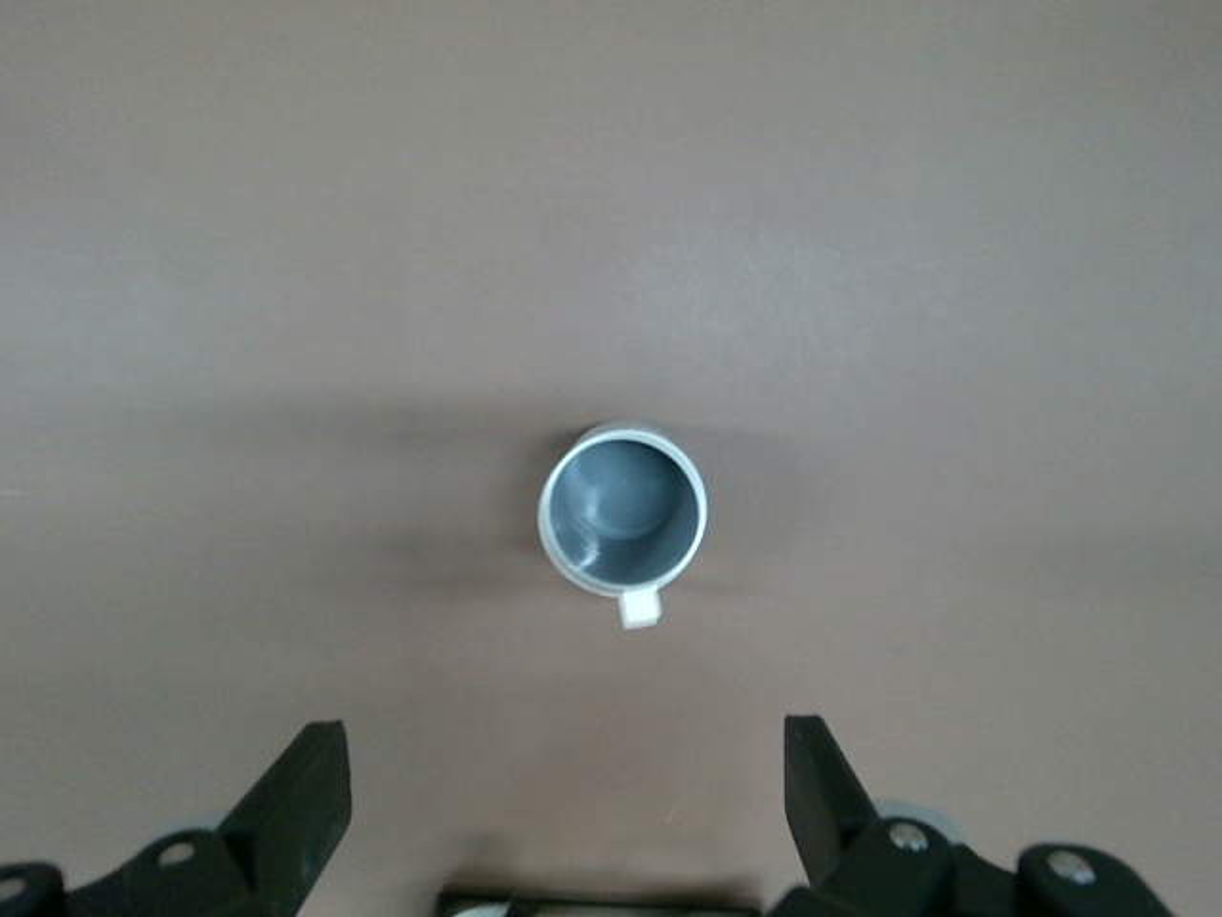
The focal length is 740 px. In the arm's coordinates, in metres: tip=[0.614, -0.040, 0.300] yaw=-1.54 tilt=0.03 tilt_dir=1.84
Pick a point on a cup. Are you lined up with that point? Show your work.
Cup: pixel (625, 501)
Spot straight below the gripper: (609, 499)
Offset right in the image ≈ 0.010 m
Offset up in the image ≈ 0.000 m
Image right, in the arm's axes = (cos(yaw), sin(yaw)) = (cos(-1.54), sin(-1.54)) = (0.031, -1.000)
Image up, in the arm's axes = (-sin(yaw), cos(yaw)) = (1.000, 0.031)
Move = offset right × image right + offset up × image up = 0.010 × (0.031, -1.000) + 0.000 × (1.000, 0.031) = (0.000, -0.010) m
New position = tip + move = (0.614, -0.040) + (0.000, -0.010) = (0.614, -0.050) m
Distance to move = √(0.000² + (-0.010)²) = 0.010 m
Lined up (within 0.02 m)? 0.010 < 0.02, so yes
